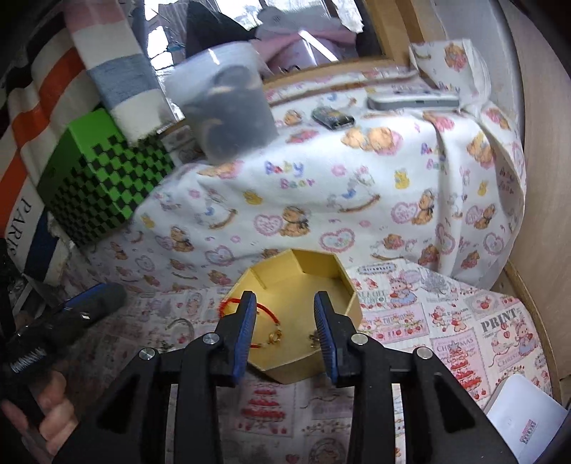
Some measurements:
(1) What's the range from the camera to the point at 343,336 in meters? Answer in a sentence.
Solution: The point at 343,336 sits 0.081 m from the camera.
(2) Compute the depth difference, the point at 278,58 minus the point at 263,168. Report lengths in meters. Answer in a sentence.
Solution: The additional distance from the camera to the point at 278,58, beyond the point at 263,168, is 0.081 m.
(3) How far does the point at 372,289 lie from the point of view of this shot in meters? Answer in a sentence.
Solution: The point at 372,289 has a depth from the camera of 0.205 m.
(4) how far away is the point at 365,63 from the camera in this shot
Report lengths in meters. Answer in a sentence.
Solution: The distance between the lens and the point at 365,63 is 0.209 m.
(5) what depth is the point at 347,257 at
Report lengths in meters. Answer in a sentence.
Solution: The camera sees the point at 347,257 at a depth of 0.228 m.
